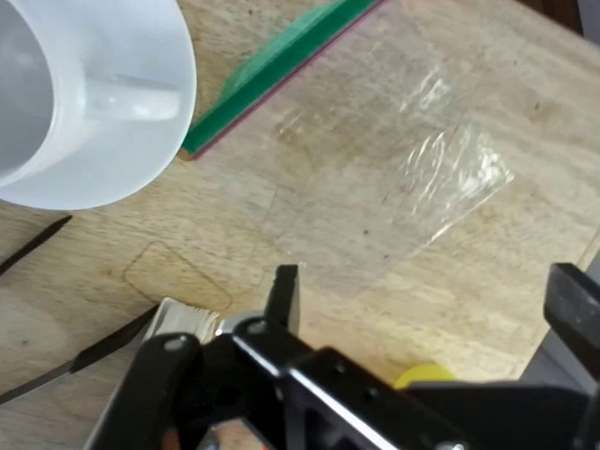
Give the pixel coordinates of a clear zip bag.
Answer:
(333,181)

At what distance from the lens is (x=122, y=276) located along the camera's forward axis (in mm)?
339

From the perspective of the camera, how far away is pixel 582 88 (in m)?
0.305

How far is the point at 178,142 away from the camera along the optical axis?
0.288 meters

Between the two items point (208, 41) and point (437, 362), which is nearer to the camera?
point (208, 41)

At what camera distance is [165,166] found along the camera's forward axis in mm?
295

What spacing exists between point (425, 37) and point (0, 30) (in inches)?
9.60

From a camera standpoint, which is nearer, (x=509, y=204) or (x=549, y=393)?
(x=549, y=393)

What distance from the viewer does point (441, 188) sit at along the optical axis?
325mm

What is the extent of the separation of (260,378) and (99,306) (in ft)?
0.887

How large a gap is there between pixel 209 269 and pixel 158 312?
45mm

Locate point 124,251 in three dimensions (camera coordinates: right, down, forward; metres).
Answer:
(-0.122, 0.019, 0.333)

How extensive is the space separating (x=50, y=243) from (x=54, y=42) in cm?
18.1

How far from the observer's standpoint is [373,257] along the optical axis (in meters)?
0.341

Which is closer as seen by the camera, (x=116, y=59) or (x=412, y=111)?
(x=116, y=59)

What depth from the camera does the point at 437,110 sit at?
1.006 feet

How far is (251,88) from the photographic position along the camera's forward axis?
29.4cm

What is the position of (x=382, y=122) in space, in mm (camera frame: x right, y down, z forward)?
(56, -69, 308)
